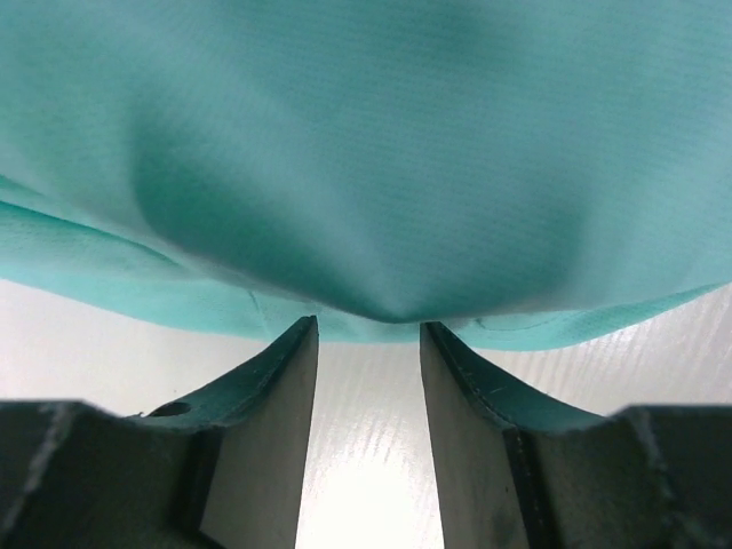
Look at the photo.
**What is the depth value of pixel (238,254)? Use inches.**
Approximately 4.7 inches.

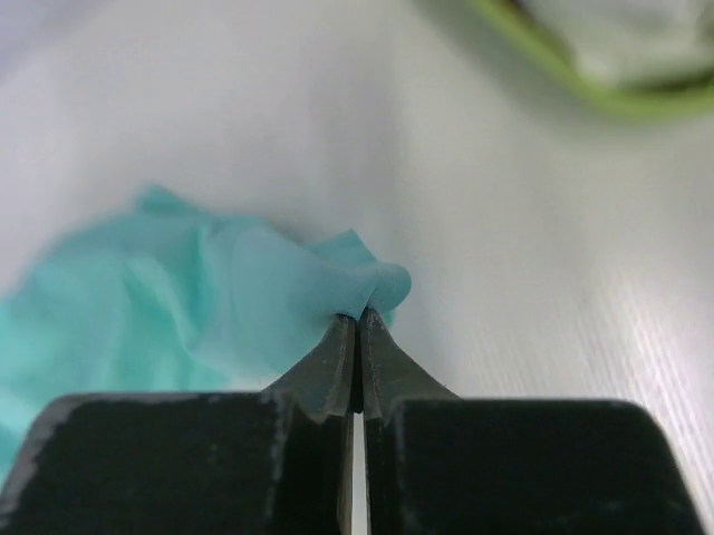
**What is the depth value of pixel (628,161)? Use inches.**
Approximately 11.2 inches.

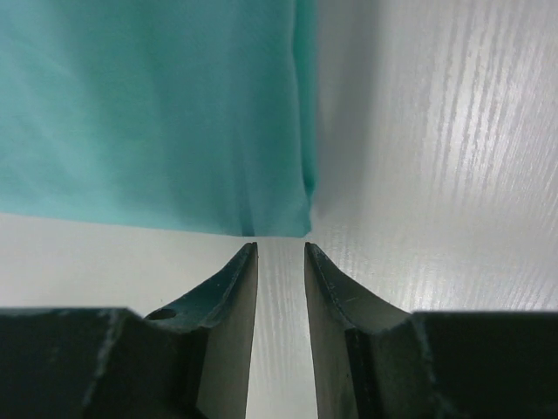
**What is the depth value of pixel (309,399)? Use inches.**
Approximately 9.8 inches.

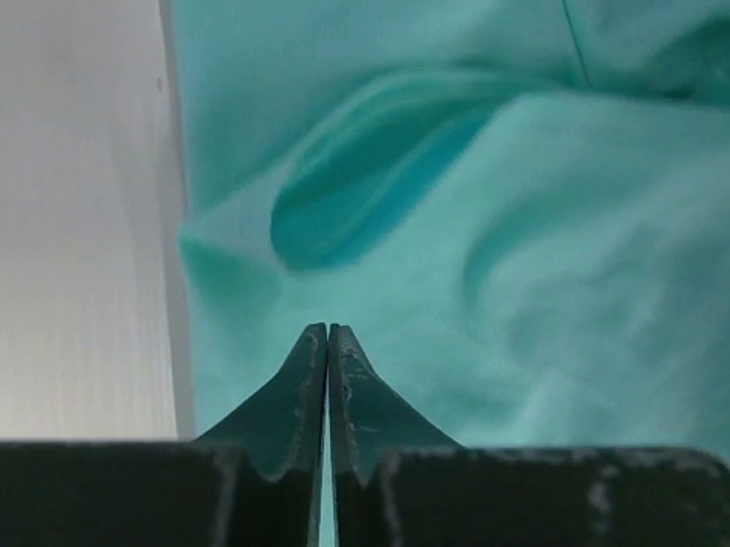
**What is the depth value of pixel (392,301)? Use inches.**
Approximately 7.7 inches.

